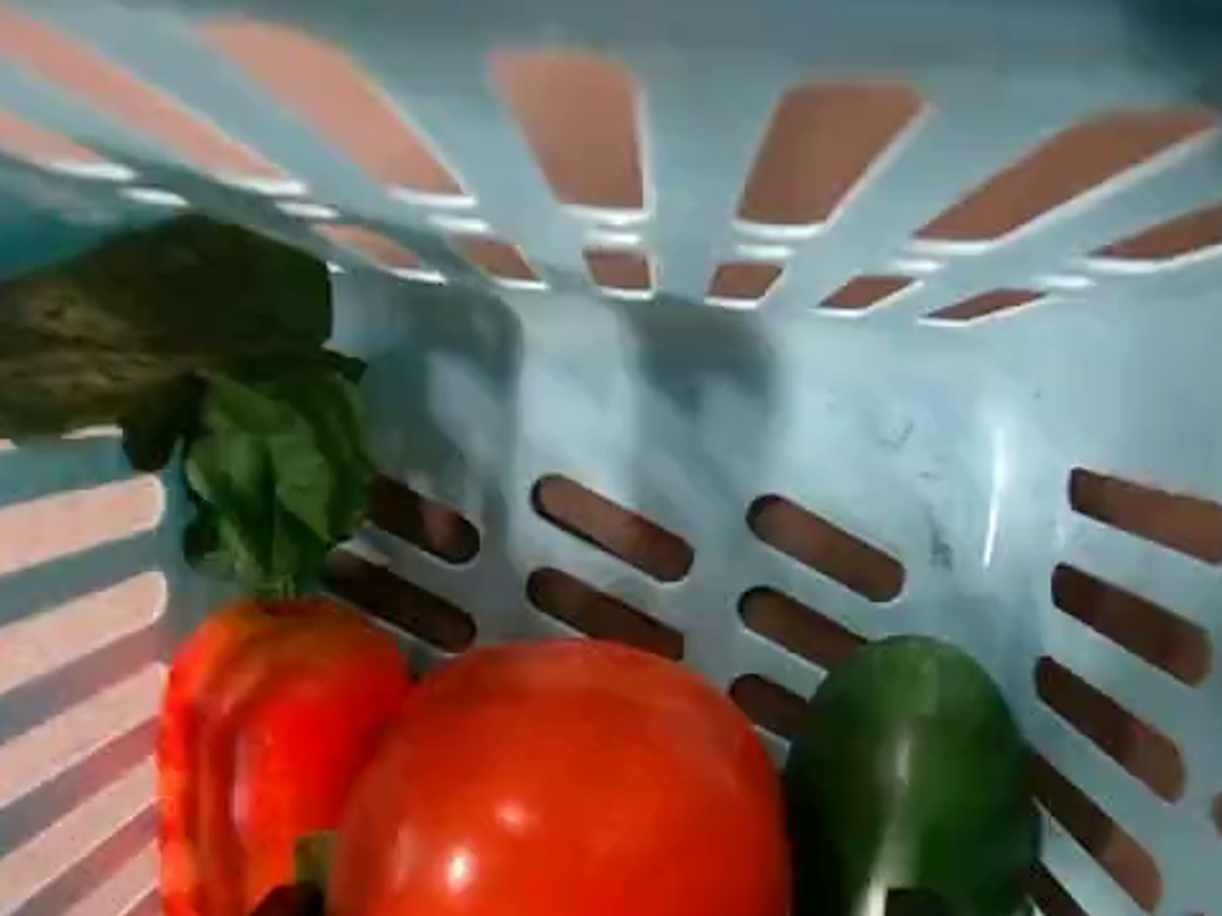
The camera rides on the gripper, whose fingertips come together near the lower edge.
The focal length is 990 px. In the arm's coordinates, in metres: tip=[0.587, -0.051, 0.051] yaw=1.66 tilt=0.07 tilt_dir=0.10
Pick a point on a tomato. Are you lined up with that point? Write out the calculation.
Tomato: at (549, 909)
Going straight down, the gripper lands at: (612, 901)
Error right in the picture ≈ -0.007 m
Error up in the picture ≈ 0.015 m
Picture right, in the arm's axes = (cos(yaw), sin(yaw)) = (cos(1.66), sin(1.66)) = (-0.089, 0.996)
Picture up, in the arm's axes = (-sin(yaw), cos(yaw)) = (-0.996, -0.089)
Move = error right * picture right + error up * picture up = -0.007 * (-0.089, 0.996) + 0.015 * (-0.996, -0.089) = (-0.014, -0.008) m
New position = tip + move = (0.587, -0.051) + (-0.014, -0.008) = (0.573, -0.059) m
Distance to move = sqrt((-0.014)^2 + (-0.008)^2) = 0.016 m
Lined up (within 0.02 m)? 0.016 < 0.02, so yes
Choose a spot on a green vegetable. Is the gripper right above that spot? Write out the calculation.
Green vegetable: at (909, 805)
Going straight down, the gripper lands at: (612, 901)
Error right in the picture ≈ 0.048 m
Error up in the picture ≈ 0.012 m
Picture right, in the arm's axes = (cos(yaw), sin(yaw)) = (cos(1.66), sin(1.66)) = (-0.089, 0.996)
Picture up, in the arm's axes = (-sin(yaw), cos(yaw)) = (-0.996, -0.089)
Move = error right * picture right + error up * picture up = 0.048 * (-0.089, 0.996) + 0.012 * (-0.996, -0.089) = (-0.016, 0.047) m
New position = tip + move = (0.587, -0.051) + (-0.016, 0.047) = (0.571, -0.004) m
Distance to move = sqrt((-0.016)^2 + 0.047^2) = 0.050 m
Lined up (within 0.02 m)? 0.050 >= 0.02, so no
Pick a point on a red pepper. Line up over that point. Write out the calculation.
Red pepper: at (253, 728)
Going straight down, the gripper lands at: (612, 901)
Error right in the picture ≈ -0.056 m
Error up in the picture ≈ 0.028 m
Picture right, in the arm's axes = (cos(yaw), sin(yaw)) = (cos(1.66), sin(1.66)) = (-0.089, 0.996)
Picture up, in the arm's axes = (-sin(yaw), cos(yaw)) = (-0.996, -0.089)
Move = error right * picture right + error up * picture up = -0.056 * (-0.089, 0.996) + 0.028 * (-0.996, -0.089) = (-0.023, -0.058) m
New position = tip + move = (0.587, -0.051) + (-0.023, -0.058) = (0.564, -0.109) m
Distance to move = sqrt((-0.023)^2 + (-0.058)^2) = 0.062 m
Lined up already (within 0.02 m)? 0.062 >= 0.02, so no
